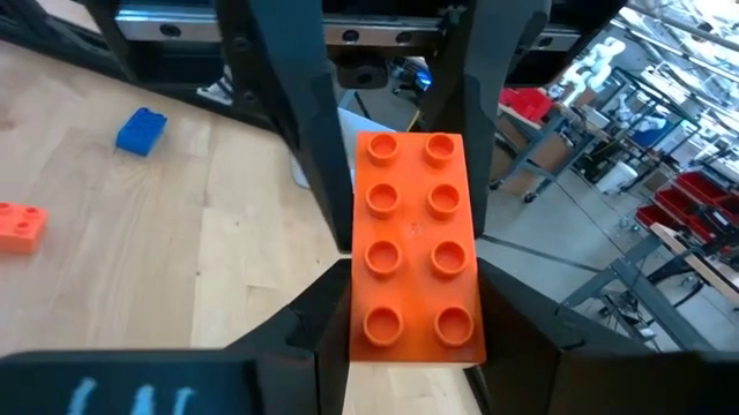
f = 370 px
Prompt: What's the biggest dimension of the orange block at 417,317? Answer in centimetres. A rough figure will do. Reply in plain English.
Response: Somewhere around 6 cm.

Prompt: How wide does the orange block at 417,317 measure? Answer in centimetres. A rough figure will do. Reply in plain English.
Response: 3 cm or so.

Prompt: How far into the scene is the blue studded plastic brick at 140,134, counting from the camera? Answer in centimetres. A rough figure will do. Reply in plain English.
Response: I'd estimate 41 cm.

